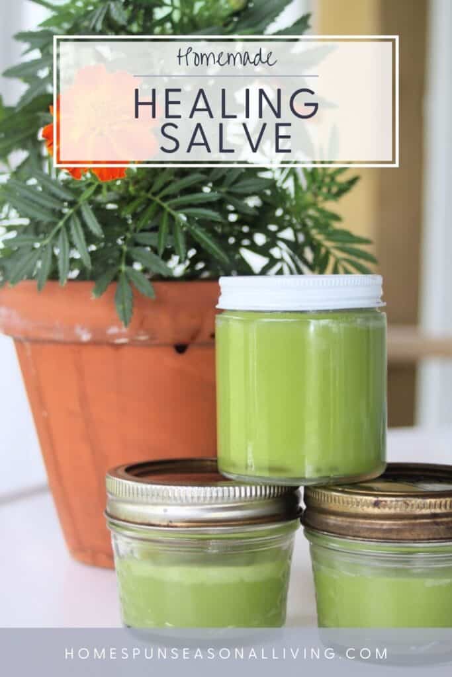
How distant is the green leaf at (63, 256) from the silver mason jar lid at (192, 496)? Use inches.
5.0 in

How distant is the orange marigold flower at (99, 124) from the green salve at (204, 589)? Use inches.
8.1 in

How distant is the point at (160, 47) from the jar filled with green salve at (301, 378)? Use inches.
7.5 in

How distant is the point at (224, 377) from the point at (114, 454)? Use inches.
4.3 in

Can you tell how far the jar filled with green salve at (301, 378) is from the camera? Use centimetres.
50.9 cm

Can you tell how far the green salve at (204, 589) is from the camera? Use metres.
0.512 m

